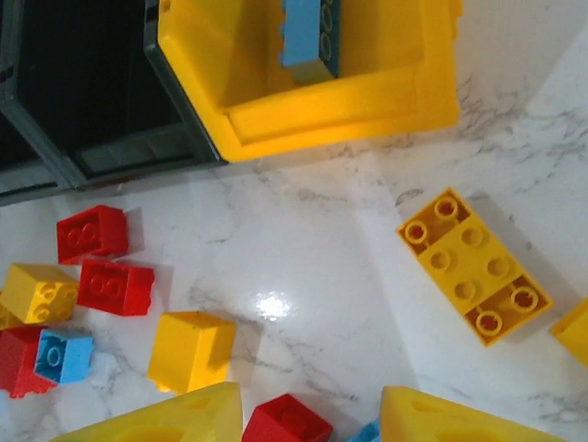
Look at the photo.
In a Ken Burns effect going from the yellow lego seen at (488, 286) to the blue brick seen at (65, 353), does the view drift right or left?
left
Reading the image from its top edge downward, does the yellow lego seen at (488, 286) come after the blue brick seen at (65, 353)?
no
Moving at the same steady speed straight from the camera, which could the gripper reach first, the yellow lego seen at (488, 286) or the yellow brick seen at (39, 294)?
the yellow lego
